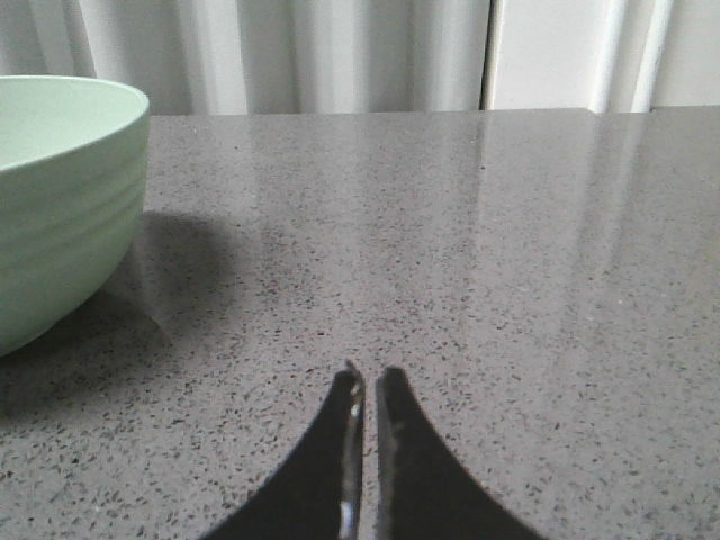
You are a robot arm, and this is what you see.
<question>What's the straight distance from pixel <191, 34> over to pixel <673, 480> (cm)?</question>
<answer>Around 61.4 cm, point to point.</answer>
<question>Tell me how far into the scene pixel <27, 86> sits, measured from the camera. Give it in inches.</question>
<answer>Close to 12.2 in.</answer>
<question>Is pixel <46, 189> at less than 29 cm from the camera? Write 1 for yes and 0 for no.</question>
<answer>1</answer>
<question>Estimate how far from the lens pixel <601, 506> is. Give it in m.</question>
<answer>It's about 0.175 m away.</answer>
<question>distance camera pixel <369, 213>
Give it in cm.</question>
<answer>Roughly 38.2 cm from the viewpoint.</answer>
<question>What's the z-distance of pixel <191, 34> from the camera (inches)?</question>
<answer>I'd estimate 24.3 in.</answer>
